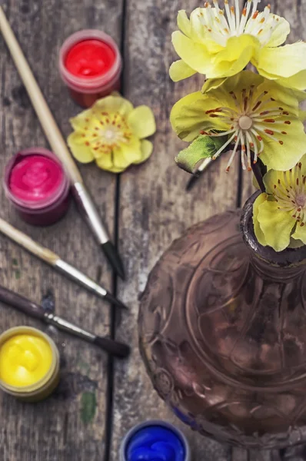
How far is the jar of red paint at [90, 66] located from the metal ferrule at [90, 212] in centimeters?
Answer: 7.8 centimeters
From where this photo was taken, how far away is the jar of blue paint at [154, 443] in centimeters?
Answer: 51.4 centimeters
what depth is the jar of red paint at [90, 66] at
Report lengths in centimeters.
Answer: 56.3 centimeters
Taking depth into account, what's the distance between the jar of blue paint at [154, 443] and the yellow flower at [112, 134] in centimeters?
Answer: 15.8 centimeters
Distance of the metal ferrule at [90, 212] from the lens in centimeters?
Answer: 54.6 centimeters
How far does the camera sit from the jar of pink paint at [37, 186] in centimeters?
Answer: 54.4 centimeters
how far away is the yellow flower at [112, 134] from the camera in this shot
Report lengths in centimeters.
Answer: 55.6 centimeters
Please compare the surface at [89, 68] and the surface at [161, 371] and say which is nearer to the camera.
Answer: the surface at [161, 371]
